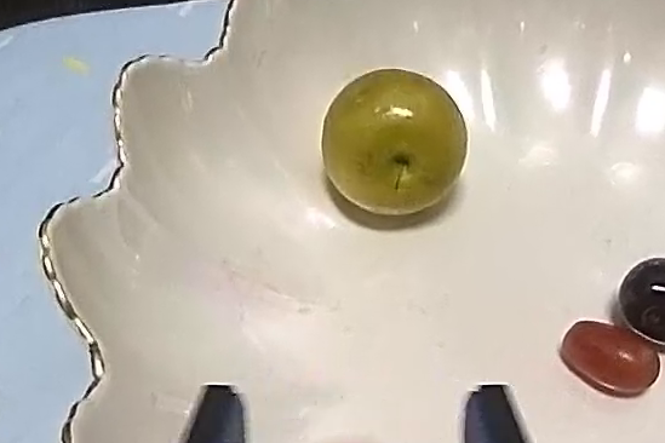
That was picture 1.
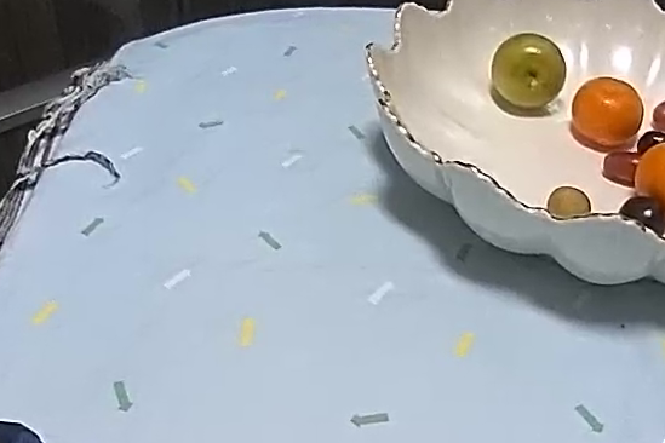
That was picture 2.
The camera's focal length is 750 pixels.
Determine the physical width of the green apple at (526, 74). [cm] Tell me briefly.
Close to 4.9cm.
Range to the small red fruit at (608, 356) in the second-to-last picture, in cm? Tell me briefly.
I'd estimate 20.6cm.
